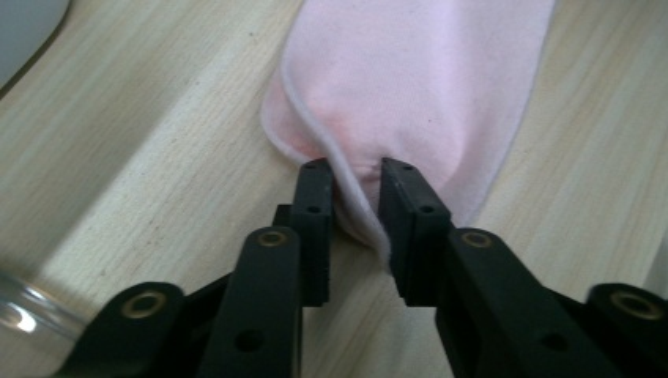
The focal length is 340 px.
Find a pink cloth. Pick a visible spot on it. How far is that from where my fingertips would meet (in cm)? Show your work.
Where the fingertips would meet: at (364, 195), depth ≈ 11.2 cm
Pink cloth: at (402, 81), depth ≈ 11.0 cm
Forward = object depth − fingertip depth = 11.0 − 11.2 = -0.2 cm
Right of the fingertips ≈ 1.2 cm
Down from the fingertips ≈ -3.7 cm
Distance = √(forward² + right² + down²) = √((-0.2)² + 1.2² + (-3.7)²) = 3.9 cm
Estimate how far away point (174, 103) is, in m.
0.112
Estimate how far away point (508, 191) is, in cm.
11.9
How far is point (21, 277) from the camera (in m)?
0.099
